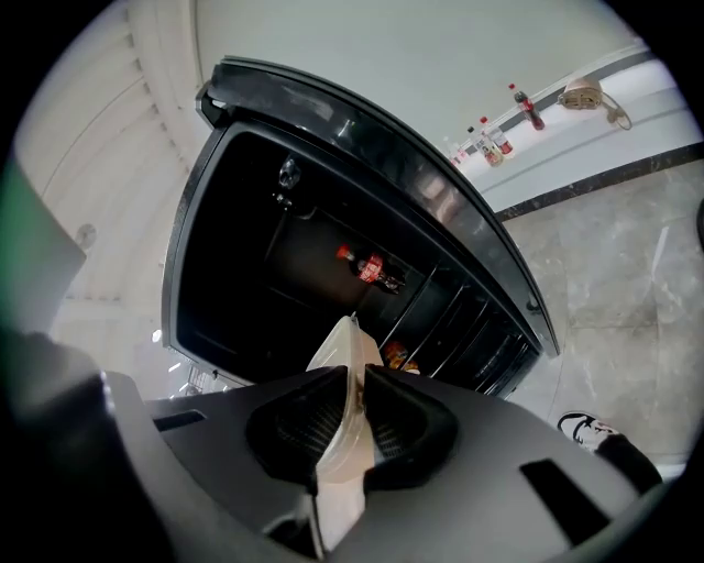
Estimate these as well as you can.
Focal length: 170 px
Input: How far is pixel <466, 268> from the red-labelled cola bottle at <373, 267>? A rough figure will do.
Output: I'd say 0.18 meters.
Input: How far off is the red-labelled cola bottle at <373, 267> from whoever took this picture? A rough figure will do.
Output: 0.34 meters or so.
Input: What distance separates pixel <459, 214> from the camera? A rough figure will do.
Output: It's roughly 0.15 meters from the lens.
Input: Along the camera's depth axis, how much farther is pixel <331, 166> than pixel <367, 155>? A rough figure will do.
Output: Pixel <331, 166> sits 0.03 meters further back.
